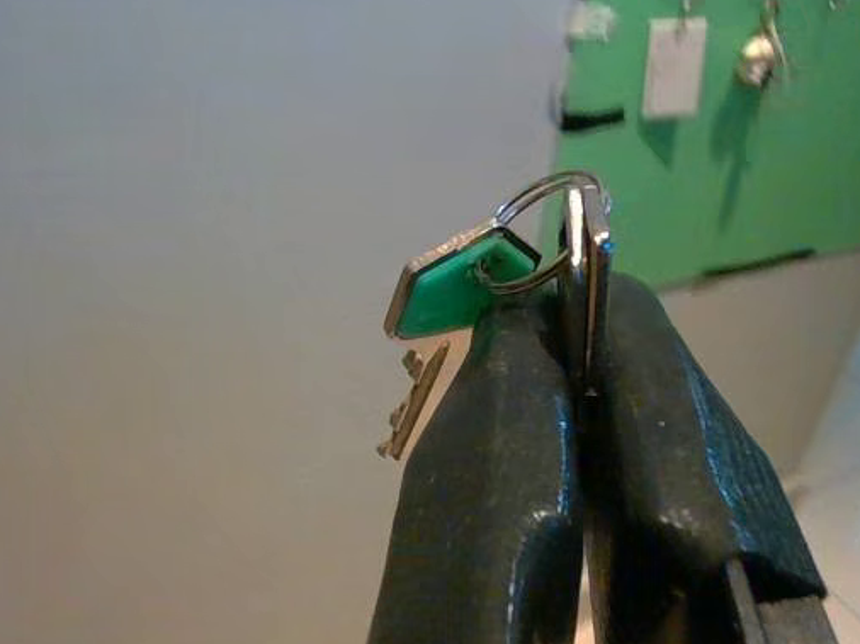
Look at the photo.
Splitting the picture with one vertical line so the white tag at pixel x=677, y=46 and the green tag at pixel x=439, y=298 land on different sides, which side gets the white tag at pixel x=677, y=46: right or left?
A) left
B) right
B) right
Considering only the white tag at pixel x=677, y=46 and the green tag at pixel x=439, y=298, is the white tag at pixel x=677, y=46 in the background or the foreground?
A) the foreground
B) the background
B) the background
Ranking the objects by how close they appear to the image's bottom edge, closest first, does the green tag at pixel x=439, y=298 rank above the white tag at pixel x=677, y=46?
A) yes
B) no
A) yes
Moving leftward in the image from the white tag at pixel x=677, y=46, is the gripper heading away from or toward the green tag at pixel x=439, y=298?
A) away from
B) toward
B) toward
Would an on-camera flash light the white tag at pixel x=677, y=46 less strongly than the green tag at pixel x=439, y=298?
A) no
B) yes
B) yes
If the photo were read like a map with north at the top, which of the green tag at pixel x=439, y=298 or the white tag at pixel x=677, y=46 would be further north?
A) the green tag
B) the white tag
B) the white tag
